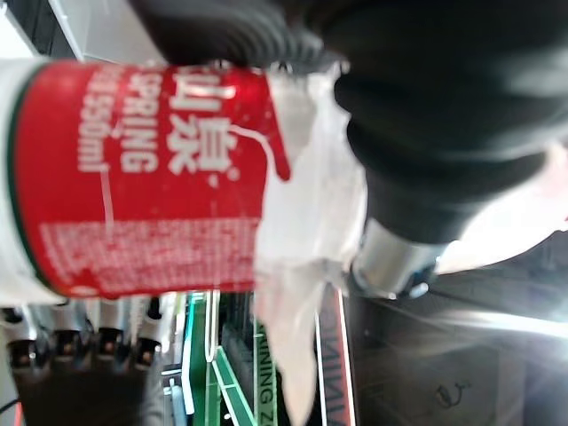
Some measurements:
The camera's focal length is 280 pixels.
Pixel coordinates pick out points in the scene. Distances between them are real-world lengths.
A straight line from the spot at pixel (x=377, y=179) to the spot at pixel (x=239, y=36) would be 52 mm long.
Of the spot at pixel (x=377, y=179) and the spot at pixel (x=45, y=405), the camera is closer to the spot at pixel (x=377, y=179).
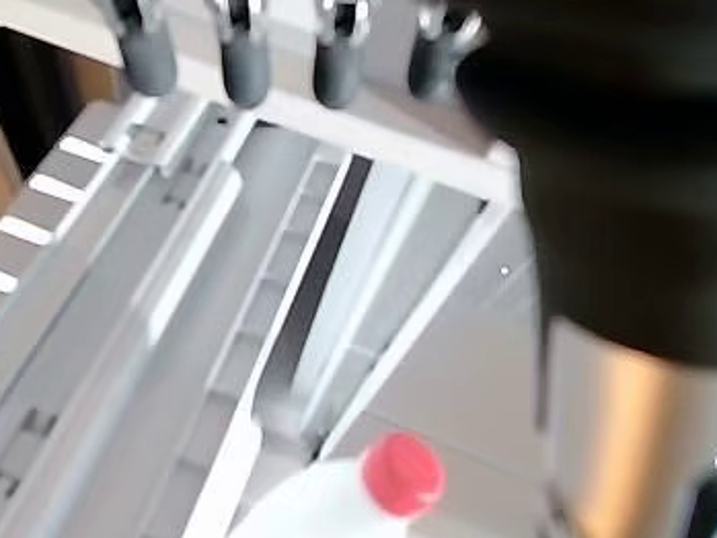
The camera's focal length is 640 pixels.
A straight line from the spot at pixel (x=216, y=148) to the spot at pixel (x=572, y=284) would be 397 mm long.
Of the spot at pixel (x=216, y=148) and the spot at pixel (x=107, y=493), the camera is closer to the spot at pixel (x=107, y=493).
